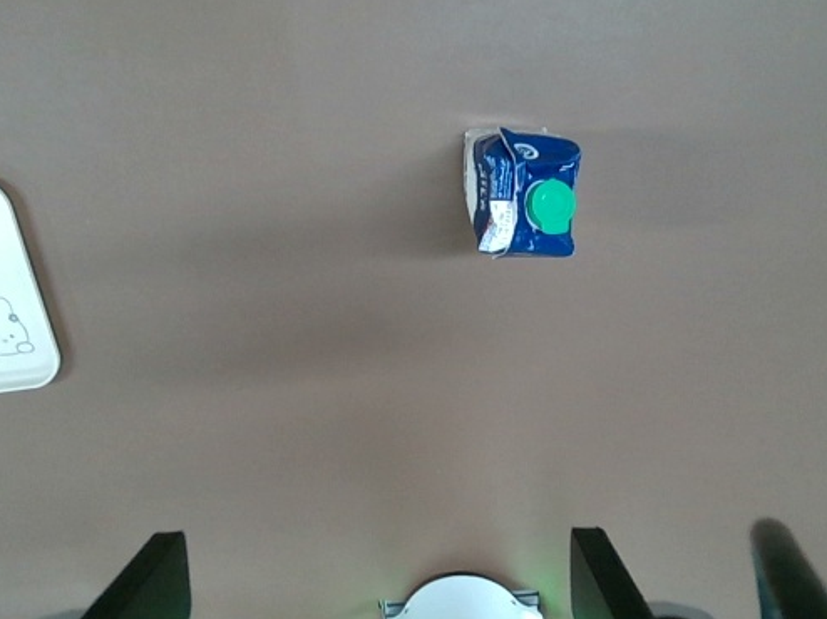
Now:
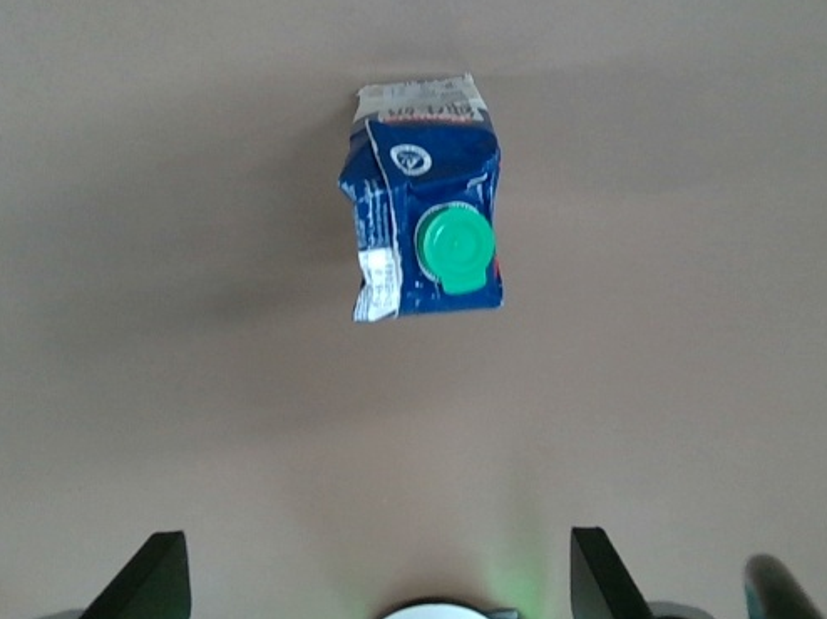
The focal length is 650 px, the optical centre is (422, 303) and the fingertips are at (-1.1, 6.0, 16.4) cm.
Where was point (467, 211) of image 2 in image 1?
[560, 184]
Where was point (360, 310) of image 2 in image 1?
[485, 242]
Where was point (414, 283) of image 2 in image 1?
[523, 225]
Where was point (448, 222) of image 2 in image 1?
[548, 187]
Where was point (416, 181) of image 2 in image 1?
[530, 162]
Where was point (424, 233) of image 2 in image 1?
[533, 193]
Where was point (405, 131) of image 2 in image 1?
[522, 137]
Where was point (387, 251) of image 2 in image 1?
[508, 203]
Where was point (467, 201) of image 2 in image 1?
[560, 179]
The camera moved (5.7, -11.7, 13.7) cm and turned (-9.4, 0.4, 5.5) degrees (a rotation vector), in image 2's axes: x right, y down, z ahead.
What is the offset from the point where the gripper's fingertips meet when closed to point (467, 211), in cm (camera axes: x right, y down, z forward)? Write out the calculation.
Same point in image 1: (560, 184)
Lens distortion: small
Without the rotation = (560, 184) rotated by (9.4, -0.4, -5.5) degrees = (544, 56)
Disparity in y = 56 - 211 = -155 px
Pixels from centre = 56 - 303 = -247 px
Depth = (focal length * move down - pixels from centre * move ahead) / disparity = (650 * (-11.7) - (-247) * 13.7) / (-155) = (-7605 - (-3383.9)) / (-155) = -4221.1 / (-155) = 27.2 cm
Right of the camera = (x - centre x) * depth / focal length = (467 - 422) * 27.2 / 650 = 1.9 cm
Down from the camera = (y - centre y) * depth / focal length = (211 - 303) * 27.2 / 650 = -3.8 cm
From the fingertips = (right, down, depth) - fingertips = (1.9, -3.8, 27.2) - (-1.1, 6.0, 16.4) = (3.0, -9.8, 10.8) cm
Would the fingertips close on that exact spot? no
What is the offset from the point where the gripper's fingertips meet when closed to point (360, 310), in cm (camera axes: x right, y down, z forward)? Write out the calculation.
Same point in image 1: (485, 242)
Lens distortion: small
Without the rotation = (485, 242) rotated by (9.4, -0.4, -5.5) degrees = (471, 126)
Disparity in y = 126 - 310 = -184 px
Pixels from centre = 126 - 303 = -177 px
Depth = (focal length * move down - pixels from centre * move ahead) / disparity = (650 * (-11.7) - (-177) * 13.7) / (-184) = (-7605 - (-2424.9)) / (-184) = -5180.1 / (-184) = 28.2 cm
Right of the camera = (x - centre x) * depth / focal length = (360 - 422) * 28.2 / 650 = -2.7 cm
Down from the camera = (y - centre y) * depth / focal length = (310 - 303) * 28.2 / 650 = 0.3 cm
From the fingertips = (right, down, depth) - fingertips = (-2.7, 0.3, 28.2) - (-1.1, 6.0, 16.4) = (-1.6, -5.7, 11.8) cm
Would the fingertips close on that exact spot? no
